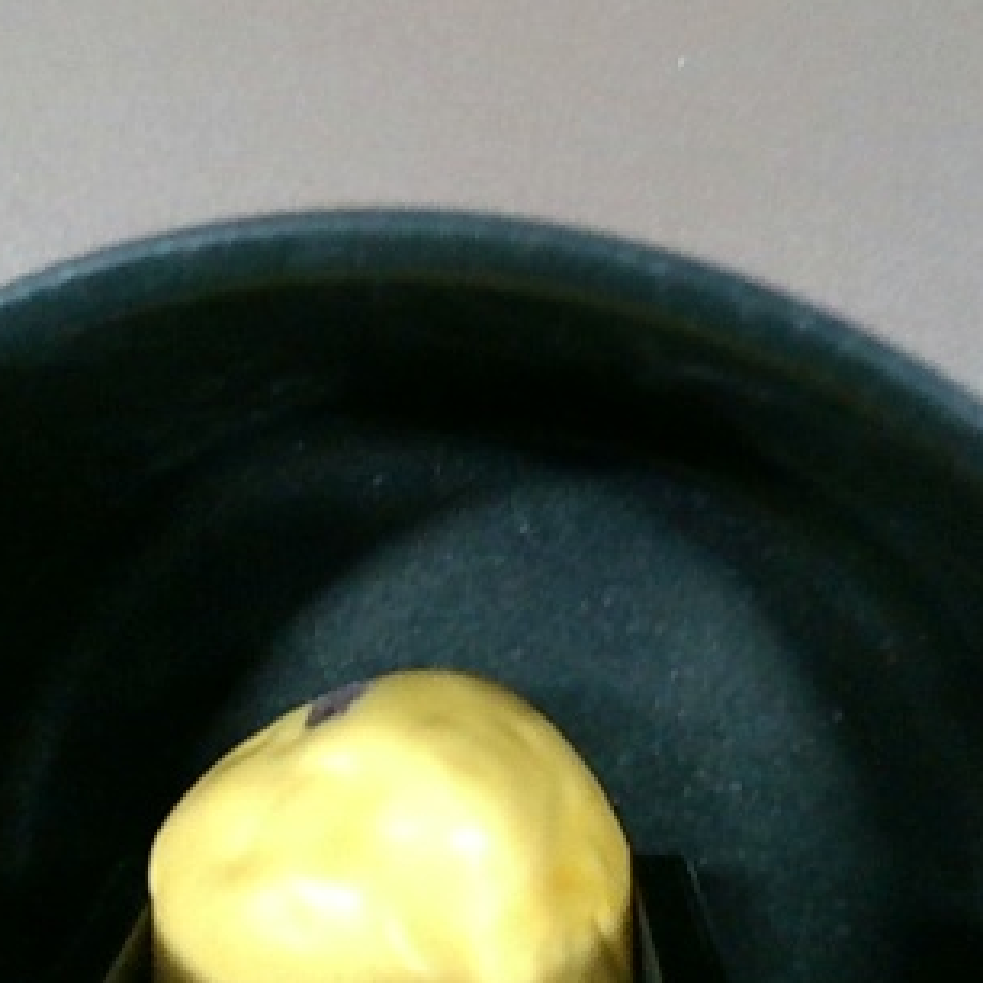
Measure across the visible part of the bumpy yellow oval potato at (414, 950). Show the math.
Actual size ≈ 5.4 cm
Edges: (153, 957), (632, 945)
Size in the image = sqrt((632 - 153)^2 + (957 - 945)^2) = 479 px
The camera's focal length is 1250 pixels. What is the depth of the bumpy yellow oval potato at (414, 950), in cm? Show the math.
Distance = focal length * actual size / size in the image = 1250 * 5.4 / 479 = 14.1 cm
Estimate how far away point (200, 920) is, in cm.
13.7
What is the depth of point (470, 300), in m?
0.11
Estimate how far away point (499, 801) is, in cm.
13.8
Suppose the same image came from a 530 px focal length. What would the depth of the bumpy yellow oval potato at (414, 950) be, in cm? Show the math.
Distance = focal length * actual size / size in the image = 530 * 5.4 / 479 = 6.0 cm
